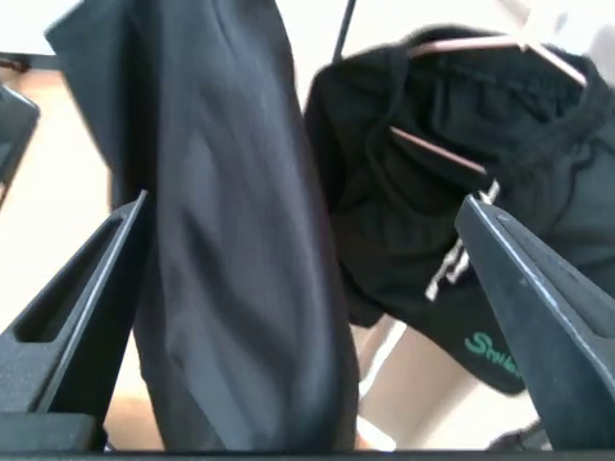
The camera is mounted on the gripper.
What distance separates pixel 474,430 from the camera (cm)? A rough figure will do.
83 centimeters.
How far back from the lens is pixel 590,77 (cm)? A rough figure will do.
37 centimeters.
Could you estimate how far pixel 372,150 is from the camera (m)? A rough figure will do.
0.47 meters.
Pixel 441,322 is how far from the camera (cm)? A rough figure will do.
57 centimeters.
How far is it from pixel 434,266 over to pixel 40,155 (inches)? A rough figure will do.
68 inches.
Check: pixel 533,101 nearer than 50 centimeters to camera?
Yes.
